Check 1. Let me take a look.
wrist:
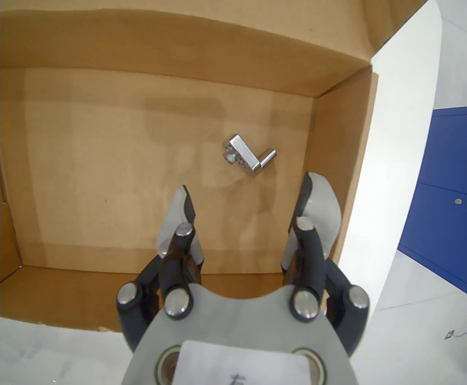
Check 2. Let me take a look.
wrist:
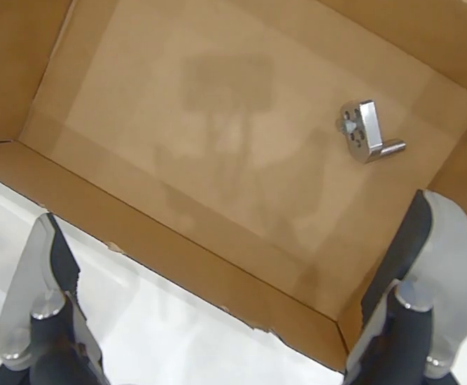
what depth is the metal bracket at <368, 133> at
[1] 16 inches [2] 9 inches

2

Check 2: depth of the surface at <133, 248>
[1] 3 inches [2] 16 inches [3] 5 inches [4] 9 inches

4

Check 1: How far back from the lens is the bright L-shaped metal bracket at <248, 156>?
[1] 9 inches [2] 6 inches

2

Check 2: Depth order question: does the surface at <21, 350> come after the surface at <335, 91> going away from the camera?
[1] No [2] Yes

1

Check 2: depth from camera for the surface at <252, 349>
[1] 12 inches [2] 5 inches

1

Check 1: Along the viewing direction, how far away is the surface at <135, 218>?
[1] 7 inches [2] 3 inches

1

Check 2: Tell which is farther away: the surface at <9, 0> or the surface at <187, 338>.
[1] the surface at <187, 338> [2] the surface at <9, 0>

1

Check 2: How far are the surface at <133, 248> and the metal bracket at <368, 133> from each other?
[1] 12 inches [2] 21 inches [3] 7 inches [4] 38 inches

3

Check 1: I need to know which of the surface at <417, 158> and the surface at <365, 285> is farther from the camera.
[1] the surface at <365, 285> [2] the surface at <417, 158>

1

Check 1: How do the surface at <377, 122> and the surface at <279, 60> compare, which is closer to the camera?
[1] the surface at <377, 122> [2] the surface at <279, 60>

2

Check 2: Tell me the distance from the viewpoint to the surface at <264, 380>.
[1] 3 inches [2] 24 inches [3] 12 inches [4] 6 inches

3

